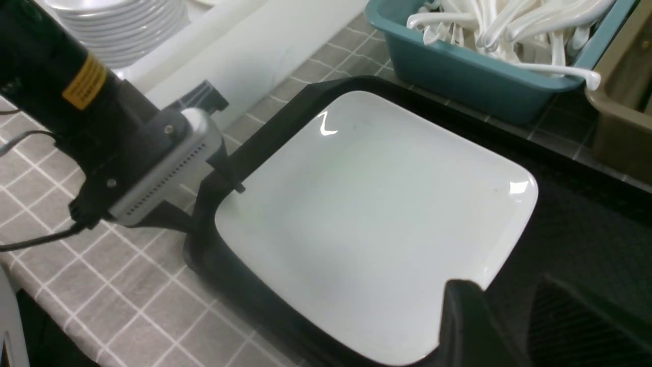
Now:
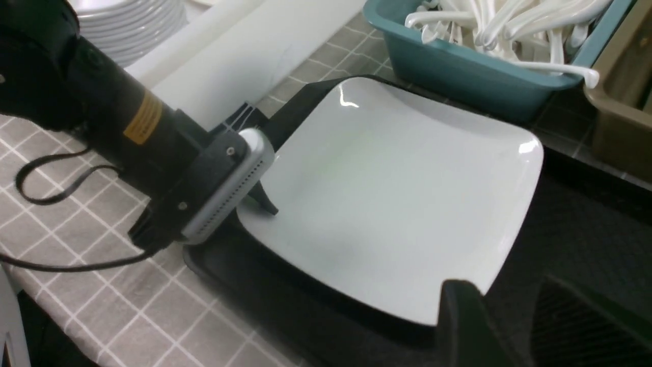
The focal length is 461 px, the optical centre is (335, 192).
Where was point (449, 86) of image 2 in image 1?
[450, 88]
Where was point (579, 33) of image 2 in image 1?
[581, 35]
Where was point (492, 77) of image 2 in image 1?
[494, 78]
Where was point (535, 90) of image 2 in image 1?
[536, 92]
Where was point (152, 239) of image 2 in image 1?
moved
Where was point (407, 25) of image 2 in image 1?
[409, 26]
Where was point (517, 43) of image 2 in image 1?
[519, 44]
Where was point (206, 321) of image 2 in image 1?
[205, 321]
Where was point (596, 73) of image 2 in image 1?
[597, 75]
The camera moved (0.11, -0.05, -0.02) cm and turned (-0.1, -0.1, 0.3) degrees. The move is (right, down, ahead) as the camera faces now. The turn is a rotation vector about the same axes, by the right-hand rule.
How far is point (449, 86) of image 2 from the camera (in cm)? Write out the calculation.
Match in image 1: (450, 88)
Lens distortion: small
With the camera's turn undone = (450, 88) rotated by (0.1, 0.1, -0.3) degrees = (450, 87)
Parallax in x = 450 - 449 = 1 px, too small to triangulate
Depth ~ 50.9 cm
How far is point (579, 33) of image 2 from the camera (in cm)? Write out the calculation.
Match in image 1: (581, 35)
Lens distortion: small
With the camera's turn undone = (581, 35) rotated by (0.1, 0.1, -0.3) degrees = (581, 33)
Parallax in x = 581 - 579 = 2 px, too small to triangulate
Depth ~ 49.1 cm
